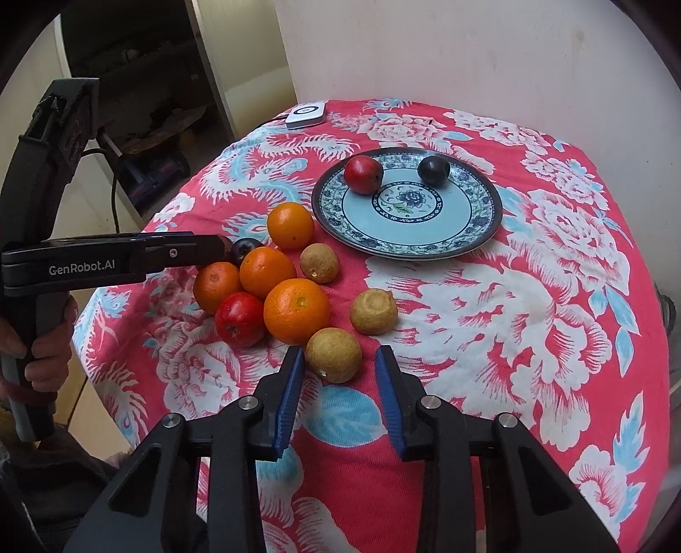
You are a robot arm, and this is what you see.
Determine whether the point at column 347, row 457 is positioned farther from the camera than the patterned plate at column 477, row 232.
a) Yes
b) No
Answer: b
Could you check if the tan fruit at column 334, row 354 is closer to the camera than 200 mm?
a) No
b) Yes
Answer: b
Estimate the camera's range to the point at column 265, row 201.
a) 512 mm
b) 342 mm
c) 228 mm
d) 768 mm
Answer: c
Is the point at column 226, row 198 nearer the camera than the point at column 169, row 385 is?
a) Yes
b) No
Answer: b
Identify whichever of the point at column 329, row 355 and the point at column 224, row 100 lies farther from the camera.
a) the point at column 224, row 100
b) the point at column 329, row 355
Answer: a
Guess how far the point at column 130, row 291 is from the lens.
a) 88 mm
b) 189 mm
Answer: b
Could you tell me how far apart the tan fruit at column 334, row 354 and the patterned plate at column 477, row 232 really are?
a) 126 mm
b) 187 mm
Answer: a
